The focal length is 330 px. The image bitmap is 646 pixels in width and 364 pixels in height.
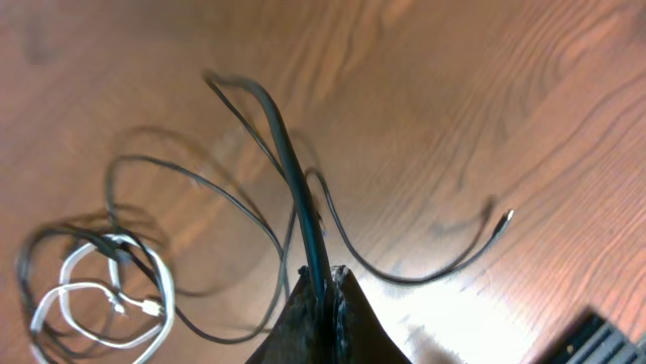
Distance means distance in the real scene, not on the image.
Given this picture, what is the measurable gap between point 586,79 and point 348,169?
0.278 metres

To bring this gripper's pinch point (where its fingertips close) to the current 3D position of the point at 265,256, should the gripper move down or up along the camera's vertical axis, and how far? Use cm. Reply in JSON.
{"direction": "down", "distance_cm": 4.8}

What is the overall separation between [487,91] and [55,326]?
543mm

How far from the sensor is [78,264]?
1.177 ft

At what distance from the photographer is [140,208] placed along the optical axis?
0.357 meters

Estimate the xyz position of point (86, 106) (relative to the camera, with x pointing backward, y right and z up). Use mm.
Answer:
(-351, -253, 80)

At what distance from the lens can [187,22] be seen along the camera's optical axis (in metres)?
0.348

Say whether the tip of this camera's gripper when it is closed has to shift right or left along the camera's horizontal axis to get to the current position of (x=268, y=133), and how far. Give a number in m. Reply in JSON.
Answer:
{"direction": "left", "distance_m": 0.055}

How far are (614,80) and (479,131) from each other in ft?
0.515

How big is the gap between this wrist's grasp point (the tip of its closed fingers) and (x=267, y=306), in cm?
29.3

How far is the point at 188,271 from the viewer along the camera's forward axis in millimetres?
360

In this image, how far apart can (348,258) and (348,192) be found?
0.072 metres

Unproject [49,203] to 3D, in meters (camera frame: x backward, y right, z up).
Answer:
(-0.355, -0.296, -0.025)

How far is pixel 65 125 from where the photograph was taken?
0.352 meters

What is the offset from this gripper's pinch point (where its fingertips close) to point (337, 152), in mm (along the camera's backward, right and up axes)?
(-260, 19, 66)

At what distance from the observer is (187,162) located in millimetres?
354

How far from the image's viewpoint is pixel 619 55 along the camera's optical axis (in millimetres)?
353

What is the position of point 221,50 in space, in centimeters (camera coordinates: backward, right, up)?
(-34.9, -10.5, 14.0)

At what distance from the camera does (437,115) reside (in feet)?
1.162

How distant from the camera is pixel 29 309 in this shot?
361mm

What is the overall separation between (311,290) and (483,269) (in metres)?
0.346

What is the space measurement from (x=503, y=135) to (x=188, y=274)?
378 mm
